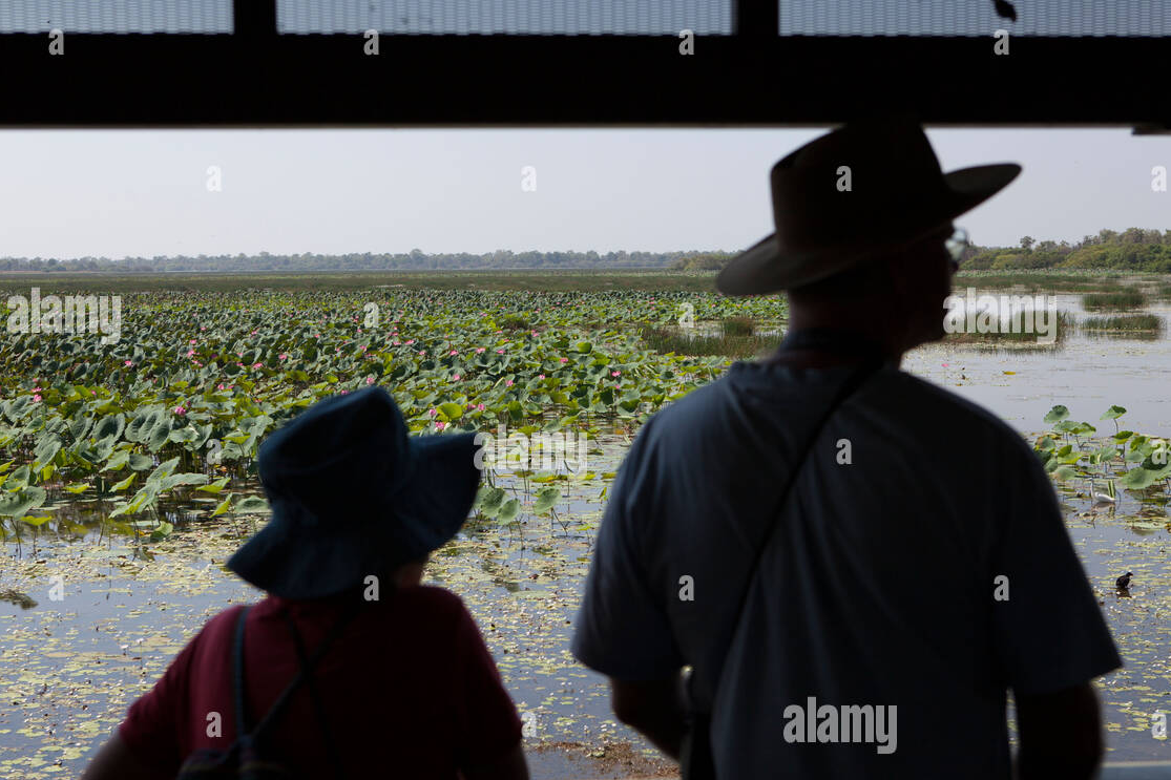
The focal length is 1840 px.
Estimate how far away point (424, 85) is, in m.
2.83
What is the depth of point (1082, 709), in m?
2.00
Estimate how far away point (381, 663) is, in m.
2.09
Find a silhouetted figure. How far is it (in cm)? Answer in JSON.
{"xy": [852, 575], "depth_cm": 198.8}
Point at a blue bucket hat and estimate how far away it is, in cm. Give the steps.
Position in the image: (353, 496)
Edge pixels: (228, 567), (471, 433)
Span in pixels = √((471 − 228)² + (567 − 433)²) = 277 px
Actual span ≈ 33.6 cm
Distance from the camera = focal length × actual span / span in pixels = 1840 × 33.6 / 277 = 223.2 cm
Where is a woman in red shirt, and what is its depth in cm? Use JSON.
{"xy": [366, 662], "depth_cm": 208.7}
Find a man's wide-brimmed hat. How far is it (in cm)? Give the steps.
Position in the image: (856, 205)
Edge pixels: (716, 278), (1017, 164)
Span in pixels = √((1017 − 716)² + (278 − 164)²) = 322 px
Actual span ≈ 37.8 cm
Distance from the camera = focal length × actual span / span in pixels = 1840 × 37.8 / 322 = 216.0 cm
